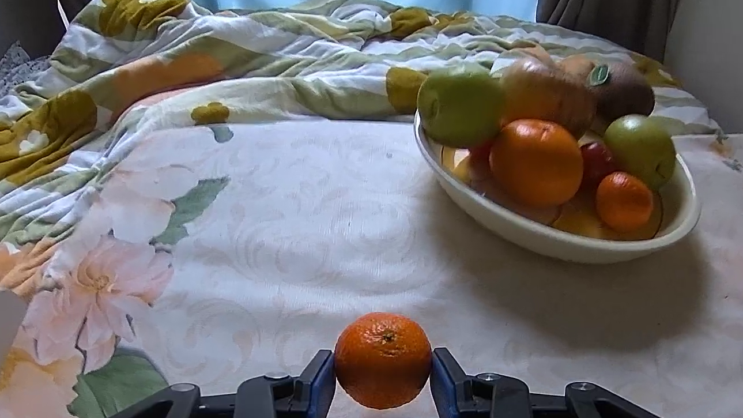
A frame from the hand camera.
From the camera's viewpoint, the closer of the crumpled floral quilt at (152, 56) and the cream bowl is the cream bowl.
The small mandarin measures 3 cm across.
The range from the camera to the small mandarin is 13 cm.
